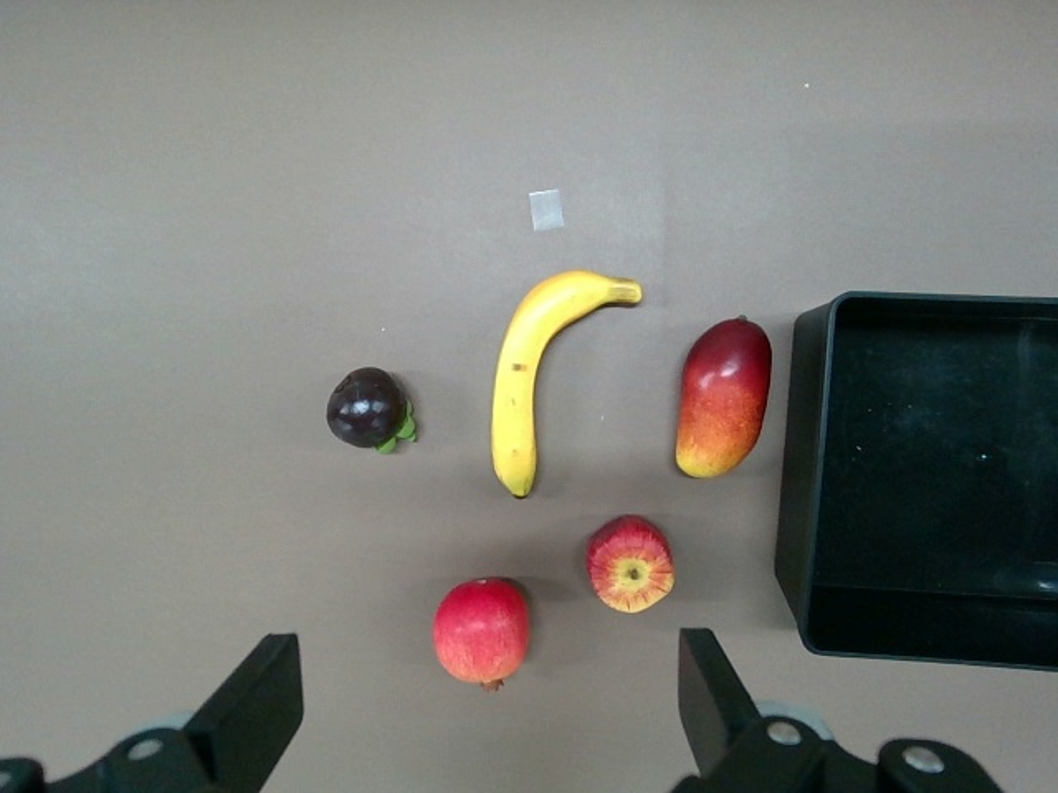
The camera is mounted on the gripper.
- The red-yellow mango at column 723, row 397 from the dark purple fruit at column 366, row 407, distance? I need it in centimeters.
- About 25.9 cm
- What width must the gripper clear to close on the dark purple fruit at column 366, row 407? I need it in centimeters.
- About 5.7 cm
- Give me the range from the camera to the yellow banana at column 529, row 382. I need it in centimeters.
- About 48.3 cm
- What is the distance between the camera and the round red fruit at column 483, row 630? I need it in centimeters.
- About 47.8 cm
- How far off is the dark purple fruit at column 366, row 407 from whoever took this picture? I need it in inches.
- About 18.7 in
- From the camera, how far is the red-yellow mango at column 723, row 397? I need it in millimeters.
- About 451 mm
